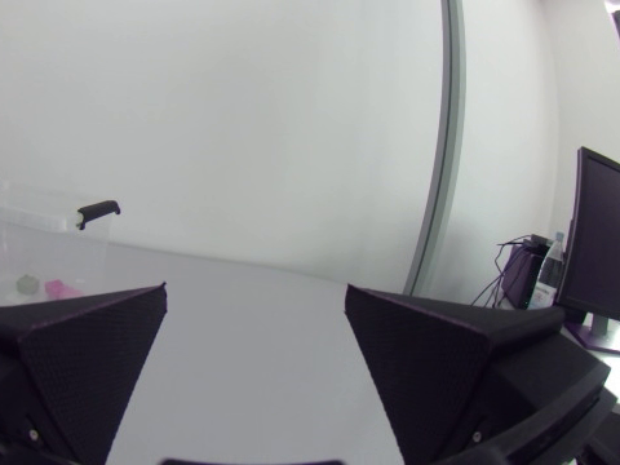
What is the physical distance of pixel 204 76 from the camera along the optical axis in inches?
25.86

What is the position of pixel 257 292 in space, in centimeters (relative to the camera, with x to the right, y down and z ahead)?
(-11.1, 13.1, 62.3)

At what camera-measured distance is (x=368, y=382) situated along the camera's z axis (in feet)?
1.264

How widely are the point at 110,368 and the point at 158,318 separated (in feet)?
0.102

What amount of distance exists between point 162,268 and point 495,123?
1366mm

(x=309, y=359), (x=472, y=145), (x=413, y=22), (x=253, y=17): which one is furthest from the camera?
(x=472, y=145)

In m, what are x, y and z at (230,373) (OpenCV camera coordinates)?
(-0.096, 0.185, 0.340)

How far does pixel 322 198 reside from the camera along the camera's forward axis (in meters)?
0.841

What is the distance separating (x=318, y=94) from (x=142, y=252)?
0.647 meters

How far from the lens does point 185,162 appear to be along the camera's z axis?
0.697m

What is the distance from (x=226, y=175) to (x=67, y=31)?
2.237 ft

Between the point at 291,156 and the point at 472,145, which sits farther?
the point at 472,145

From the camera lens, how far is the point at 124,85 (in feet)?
1.936

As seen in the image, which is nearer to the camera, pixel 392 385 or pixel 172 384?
pixel 392 385

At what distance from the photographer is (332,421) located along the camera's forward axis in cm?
29.5

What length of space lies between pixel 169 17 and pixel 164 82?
20.5 centimetres

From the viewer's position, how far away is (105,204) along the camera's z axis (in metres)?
0.323

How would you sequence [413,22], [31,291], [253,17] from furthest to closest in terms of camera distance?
[413,22] > [253,17] > [31,291]

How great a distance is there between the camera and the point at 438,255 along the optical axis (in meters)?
0.710

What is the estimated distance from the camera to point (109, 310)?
5.6 cm

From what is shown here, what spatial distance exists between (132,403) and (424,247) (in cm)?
70.5

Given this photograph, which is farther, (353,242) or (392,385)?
(353,242)

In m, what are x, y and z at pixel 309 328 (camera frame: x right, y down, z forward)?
(0.003, 0.175, 0.517)
